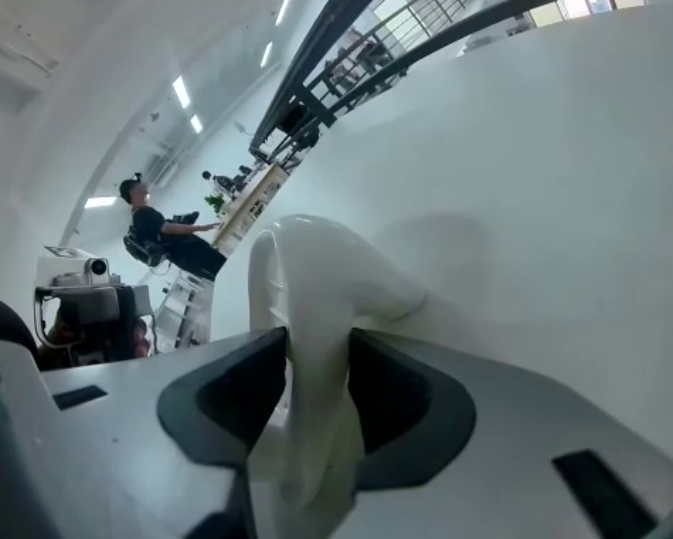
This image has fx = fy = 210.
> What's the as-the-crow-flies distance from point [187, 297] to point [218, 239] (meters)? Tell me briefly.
The Euclidean distance from point [187, 297] to point [218, 239] measures 3.765 m.
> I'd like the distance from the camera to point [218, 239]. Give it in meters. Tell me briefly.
In camera coordinates, point [218, 239] has a depth of 1.529 m.
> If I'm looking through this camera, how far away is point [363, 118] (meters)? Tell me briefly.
From the viewpoint of this photo, point [363, 118] is 0.416 m away.
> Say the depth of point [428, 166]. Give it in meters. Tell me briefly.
In this image, the depth of point [428, 166] is roughly 0.175 m.
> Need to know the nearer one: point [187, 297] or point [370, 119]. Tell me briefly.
Measured from the camera, the closer of point [187, 297] and point [370, 119] is point [370, 119].
